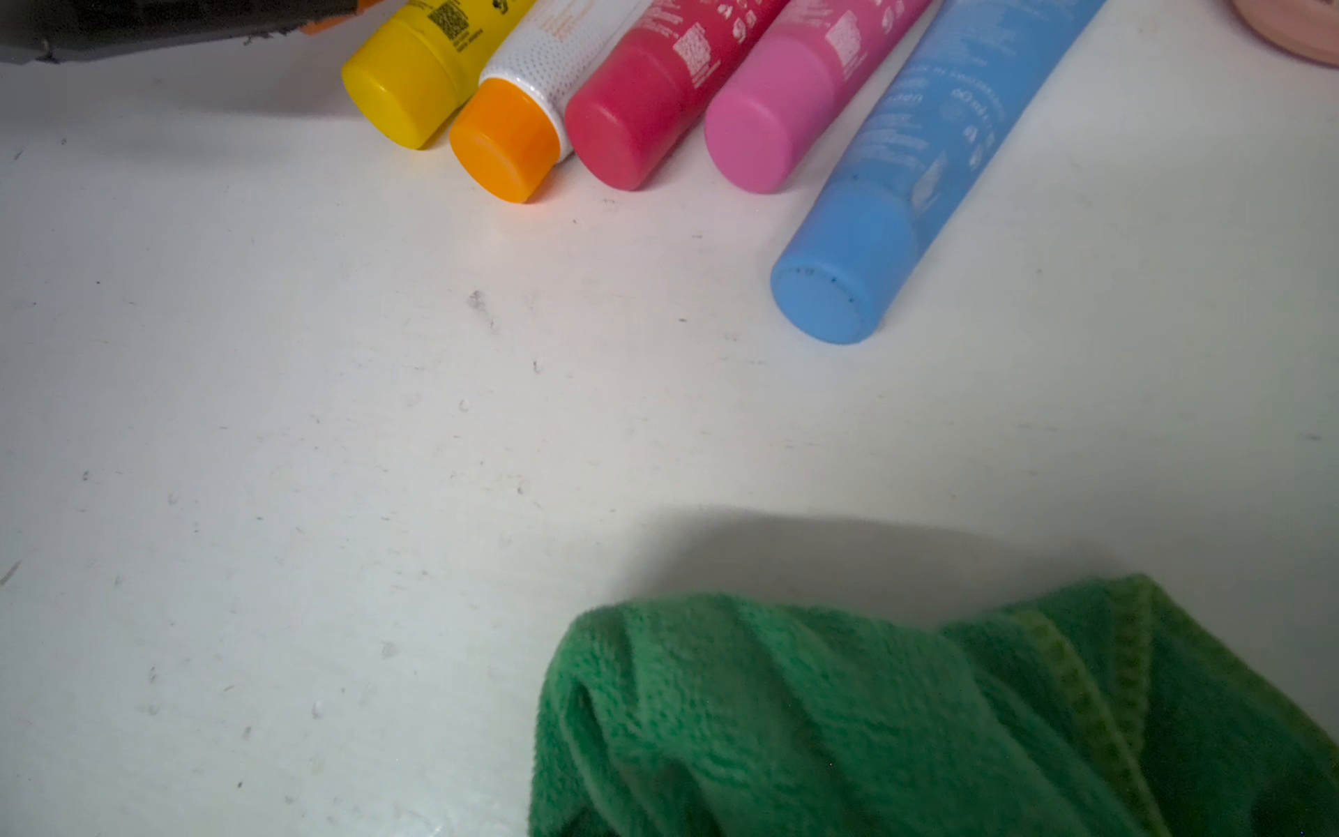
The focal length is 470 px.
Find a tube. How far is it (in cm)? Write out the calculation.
Location: (987, 54)
Endpoints: (874, 110), (975, 181)
Size in pixels = sqrt((975 - 874)**2 + (181 - 110)**2) = 123 px
Real size ~ 2.9 cm
Distance from the camera = focal length * real size / size in pixels = 470 * 2.9 / 123 = 11.1 cm
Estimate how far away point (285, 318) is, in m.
0.146
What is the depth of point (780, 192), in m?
0.133
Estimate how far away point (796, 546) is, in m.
0.105
